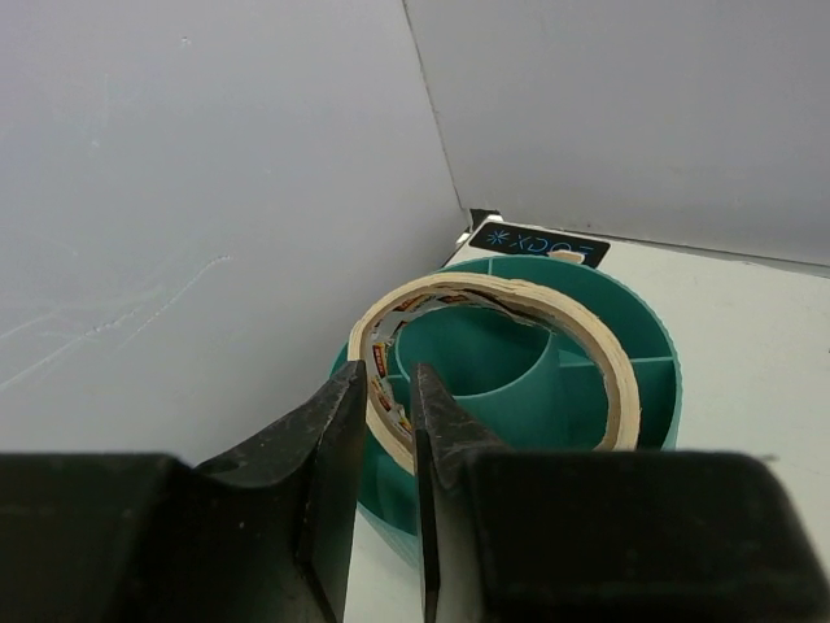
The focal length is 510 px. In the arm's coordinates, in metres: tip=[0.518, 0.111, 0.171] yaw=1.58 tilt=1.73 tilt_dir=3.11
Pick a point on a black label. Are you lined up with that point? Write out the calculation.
Black label: pixel (497, 236)
Spot straight below the gripper: (473, 575)
Error right in the image ≈ 0.046 m
Error up in the image ≈ 0.267 m
Image right, in the arm's axes = (cos(yaw), sin(yaw)) = (cos(1.58), sin(1.58)) = (-0.009, 1.000)
Image up, in the arm's axes = (-sin(yaw), cos(yaw)) = (-1.000, -0.009)
Move = error right × image right + error up × image up = 0.046 × (-0.009, 1.000) + 0.267 × (-1.000, -0.009) = (-0.267, 0.044) m
Goal = tip + move = (0.518, 0.111) + (-0.267, 0.044) = (0.251, 0.155) m
Length of the move = √((-0.267)² + 0.044²) = 0.271 m
Lined up (within 0.02 m)? 0.271 ≥ 0.02, so no
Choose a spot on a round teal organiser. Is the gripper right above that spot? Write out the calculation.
Round teal organiser: pixel (525, 379)
Spot straight below the gripper: (473, 575)
Error right in the image ≈ 0.040 m
Error up in the image ≈ 0.018 m
Image right, in the arm's axes = (cos(yaw), sin(yaw)) = (cos(1.58), sin(1.58)) = (-0.009, 1.000)
Image up, in the arm's axes = (-sin(yaw), cos(yaw)) = (-1.000, -0.009)
Move = error right × image right + error up × image up = 0.040 × (-0.009, 1.000) + 0.018 × (-1.000, -0.009) = (-0.018, 0.040) m
Goal = tip + move = (0.518, 0.111) + (-0.018, 0.040) = (0.500, 0.151) m
Length of the move = √((-0.018)² + 0.040²) = 0.044 m
Lined up (within 0.02 m)? 0.044 ≥ 0.02, so no
